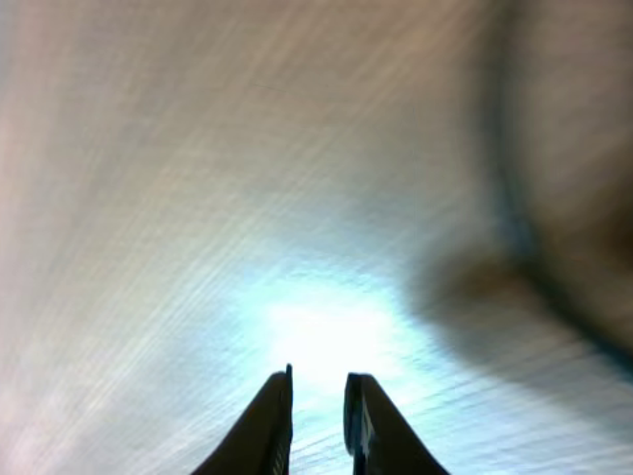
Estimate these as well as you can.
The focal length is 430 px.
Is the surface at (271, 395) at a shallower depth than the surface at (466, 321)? Yes
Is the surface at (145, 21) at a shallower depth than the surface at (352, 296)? No
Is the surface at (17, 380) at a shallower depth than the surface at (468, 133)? No
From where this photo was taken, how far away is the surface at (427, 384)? 11.0 cm
